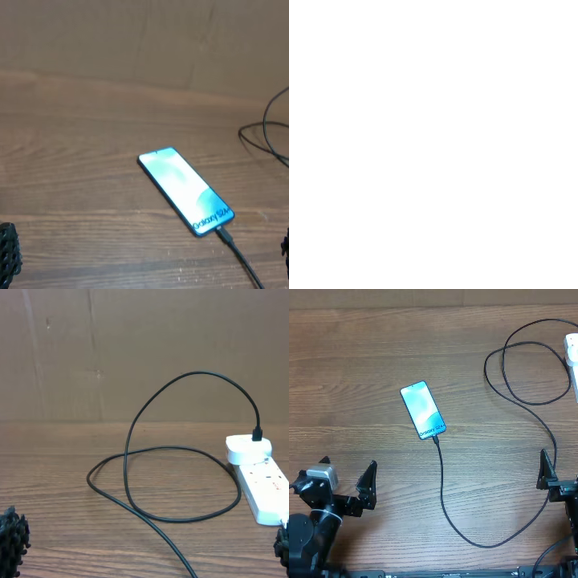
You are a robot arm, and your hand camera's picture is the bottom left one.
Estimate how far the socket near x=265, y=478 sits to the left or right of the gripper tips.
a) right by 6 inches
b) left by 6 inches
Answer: a
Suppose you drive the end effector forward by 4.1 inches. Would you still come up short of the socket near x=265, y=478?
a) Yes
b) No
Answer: a
